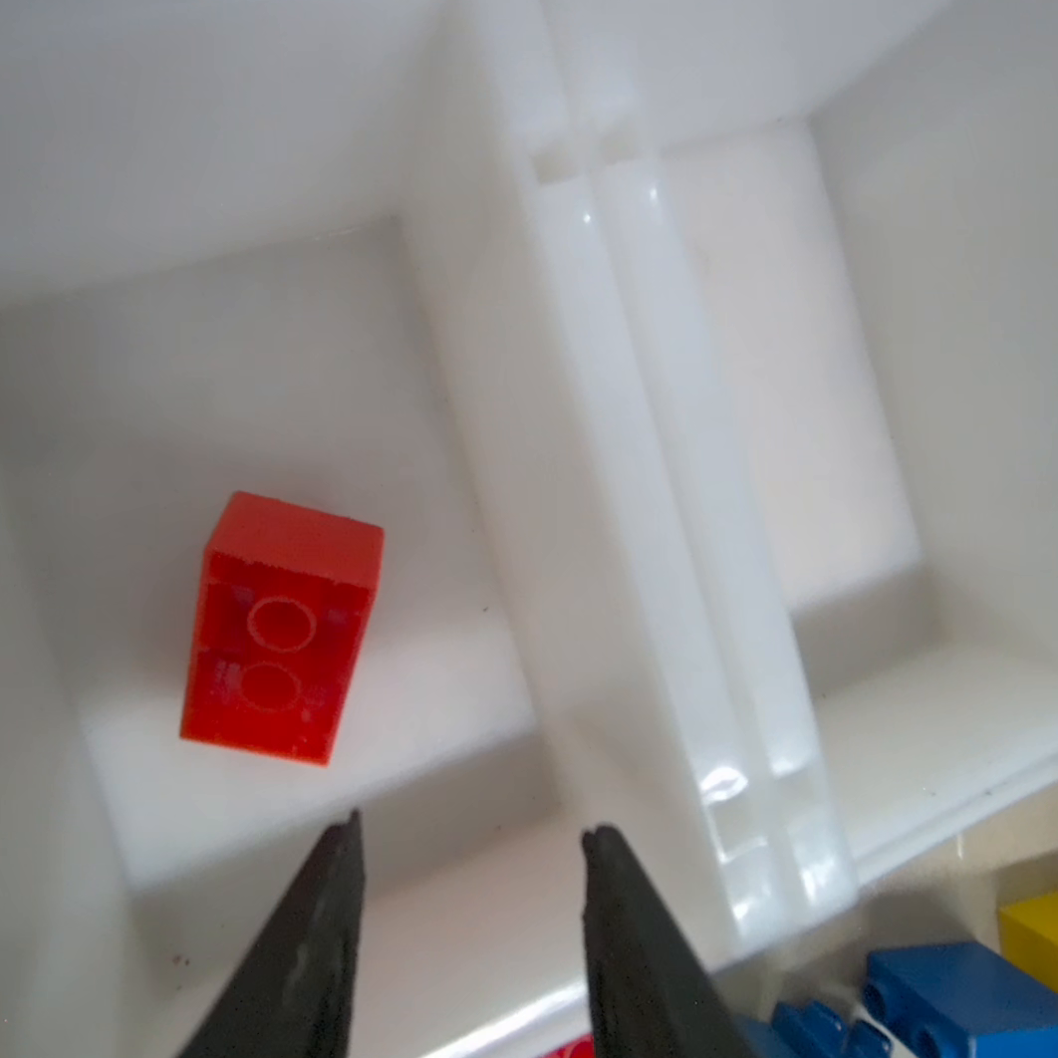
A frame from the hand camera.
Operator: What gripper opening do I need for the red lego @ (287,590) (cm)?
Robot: roughly 3.2 centimeters
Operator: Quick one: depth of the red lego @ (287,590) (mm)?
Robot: It's roughly 129 millimeters from the lens.
